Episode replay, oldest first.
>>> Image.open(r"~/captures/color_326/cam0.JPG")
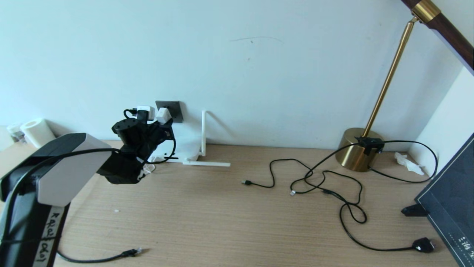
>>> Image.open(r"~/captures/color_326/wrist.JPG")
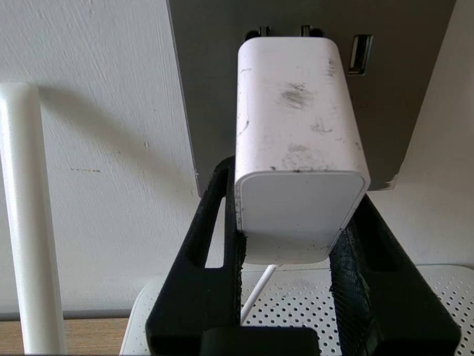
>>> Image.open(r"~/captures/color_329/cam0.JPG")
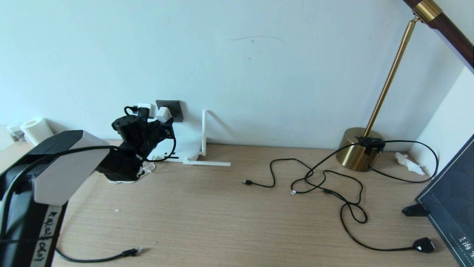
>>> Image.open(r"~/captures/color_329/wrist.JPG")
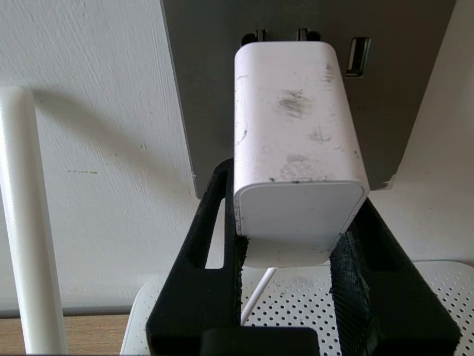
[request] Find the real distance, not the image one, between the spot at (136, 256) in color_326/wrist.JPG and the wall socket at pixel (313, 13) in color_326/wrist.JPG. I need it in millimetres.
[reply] 156
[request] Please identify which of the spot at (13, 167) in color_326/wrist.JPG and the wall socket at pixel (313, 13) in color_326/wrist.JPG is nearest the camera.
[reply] wall socket at pixel (313, 13) in color_326/wrist.JPG
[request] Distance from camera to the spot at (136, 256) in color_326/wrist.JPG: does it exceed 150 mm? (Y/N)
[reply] Y.
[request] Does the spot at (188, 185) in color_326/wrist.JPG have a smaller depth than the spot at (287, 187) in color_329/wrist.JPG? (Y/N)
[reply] N.
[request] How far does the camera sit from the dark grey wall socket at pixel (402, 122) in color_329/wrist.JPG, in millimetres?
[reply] 124
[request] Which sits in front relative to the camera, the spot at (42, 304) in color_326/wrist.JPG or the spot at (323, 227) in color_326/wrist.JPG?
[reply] spot at (323, 227) in color_326/wrist.JPG
